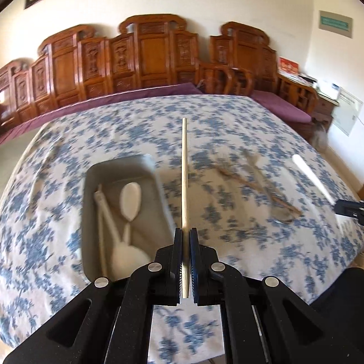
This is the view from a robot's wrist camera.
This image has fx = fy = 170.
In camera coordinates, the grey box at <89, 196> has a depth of twenty-five centimetres.
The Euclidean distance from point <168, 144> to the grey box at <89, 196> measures twenty-three centimetres.
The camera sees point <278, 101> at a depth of one hundred nine centimetres.
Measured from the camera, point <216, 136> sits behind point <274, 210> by seventeen centimetres.
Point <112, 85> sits one hundred nine centimetres from the camera.
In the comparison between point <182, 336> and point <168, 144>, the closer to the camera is point <182, 336>.
